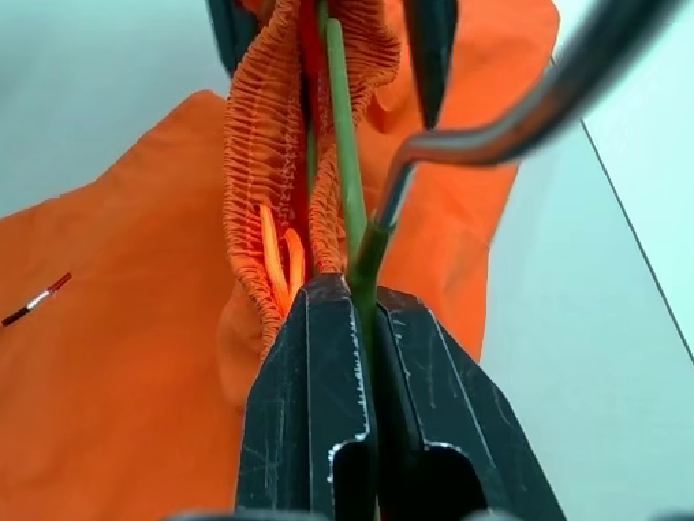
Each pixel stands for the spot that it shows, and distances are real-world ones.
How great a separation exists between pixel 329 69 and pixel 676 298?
26.4 centimetres

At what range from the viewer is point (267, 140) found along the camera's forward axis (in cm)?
14.1

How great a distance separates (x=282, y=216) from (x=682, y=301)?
0.27 m

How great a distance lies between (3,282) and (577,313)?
0.29 meters

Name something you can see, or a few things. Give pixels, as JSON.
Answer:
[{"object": "wire hanger", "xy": [344, 142]}]

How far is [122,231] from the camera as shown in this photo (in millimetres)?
241

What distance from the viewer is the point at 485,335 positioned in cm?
27.7

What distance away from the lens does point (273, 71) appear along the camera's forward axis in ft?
0.46

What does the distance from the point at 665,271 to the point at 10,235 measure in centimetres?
34.5

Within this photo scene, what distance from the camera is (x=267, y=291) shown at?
13.3 centimetres

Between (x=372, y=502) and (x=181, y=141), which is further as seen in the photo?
(x=181, y=141)

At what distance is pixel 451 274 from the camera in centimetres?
26.0

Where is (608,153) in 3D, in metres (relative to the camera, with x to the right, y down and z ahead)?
(0.159, -0.065, 0.337)

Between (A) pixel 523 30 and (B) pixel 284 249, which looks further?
(A) pixel 523 30

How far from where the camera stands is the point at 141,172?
0.26 meters

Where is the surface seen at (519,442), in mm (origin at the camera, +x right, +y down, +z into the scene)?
(19, 20, 62)

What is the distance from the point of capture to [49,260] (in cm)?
23.6

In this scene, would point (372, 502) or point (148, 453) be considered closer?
point (372, 502)
